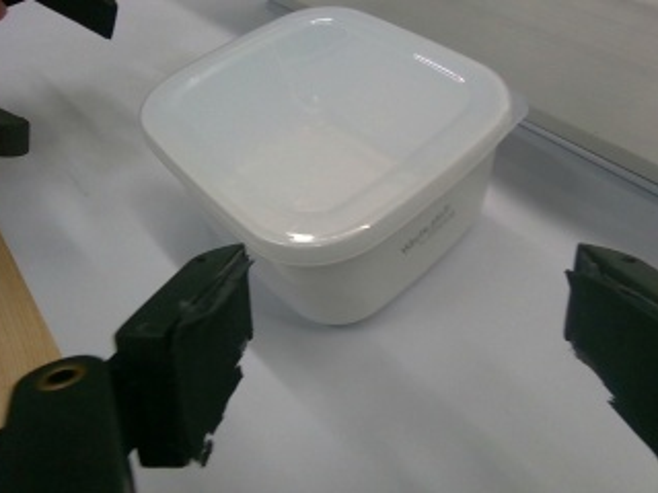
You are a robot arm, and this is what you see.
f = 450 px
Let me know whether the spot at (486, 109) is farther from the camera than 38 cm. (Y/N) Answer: N
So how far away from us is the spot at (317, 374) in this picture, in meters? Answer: 0.177 m
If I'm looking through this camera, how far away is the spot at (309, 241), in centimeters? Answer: 13.2 cm
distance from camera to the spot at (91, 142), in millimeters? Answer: 286 mm
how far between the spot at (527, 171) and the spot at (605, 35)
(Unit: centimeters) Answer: 11.1 cm
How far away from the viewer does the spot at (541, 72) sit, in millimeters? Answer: 236 mm
